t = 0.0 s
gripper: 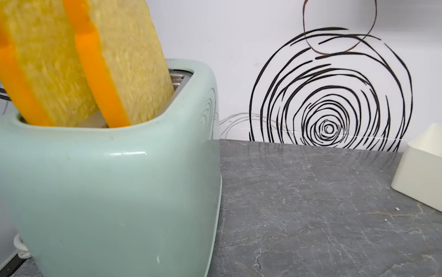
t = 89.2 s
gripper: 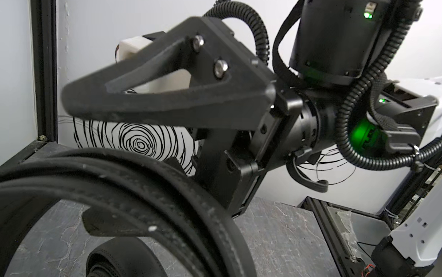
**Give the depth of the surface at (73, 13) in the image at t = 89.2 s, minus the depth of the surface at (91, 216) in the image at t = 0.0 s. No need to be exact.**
40 centimetres

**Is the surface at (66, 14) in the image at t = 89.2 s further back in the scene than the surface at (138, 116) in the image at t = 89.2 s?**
Yes

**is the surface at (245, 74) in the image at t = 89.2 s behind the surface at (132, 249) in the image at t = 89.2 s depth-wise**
No

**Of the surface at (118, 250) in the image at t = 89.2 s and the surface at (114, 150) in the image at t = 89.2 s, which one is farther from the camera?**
The surface at (118, 250) in the image at t = 89.2 s

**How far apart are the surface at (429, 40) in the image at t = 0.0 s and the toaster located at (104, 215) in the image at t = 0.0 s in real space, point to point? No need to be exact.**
54 centimetres

